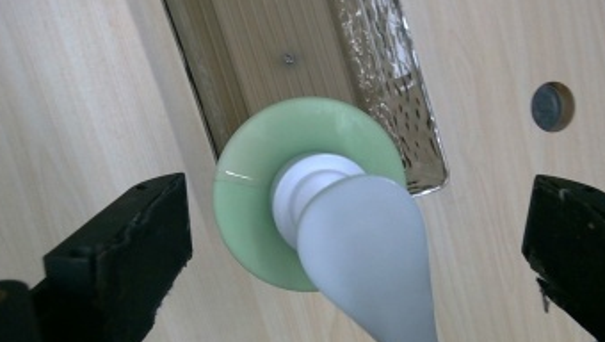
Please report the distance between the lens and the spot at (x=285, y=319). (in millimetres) Around 348 millimetres.
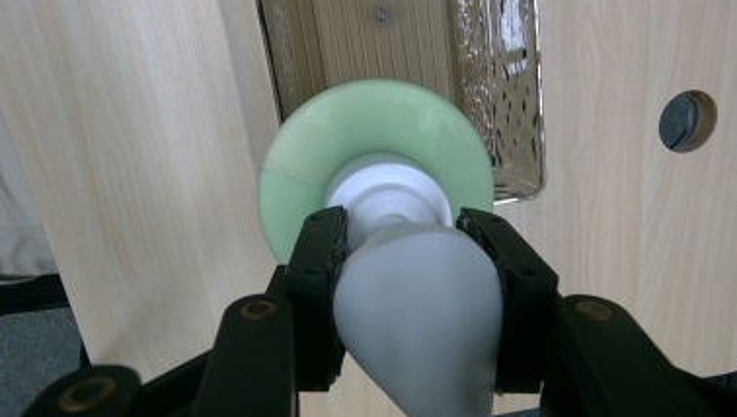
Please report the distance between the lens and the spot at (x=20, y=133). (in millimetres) Around 301 millimetres.
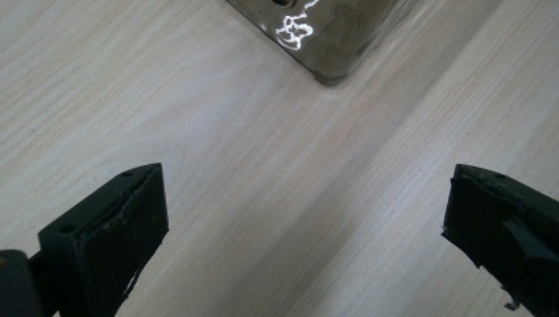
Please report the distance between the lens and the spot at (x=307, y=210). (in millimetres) Around 139 millimetres.
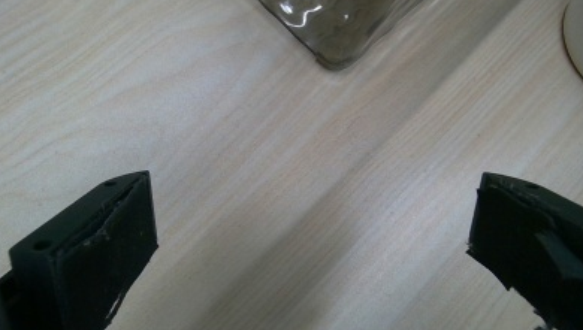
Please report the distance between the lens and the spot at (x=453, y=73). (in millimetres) Around 165 millimetres.
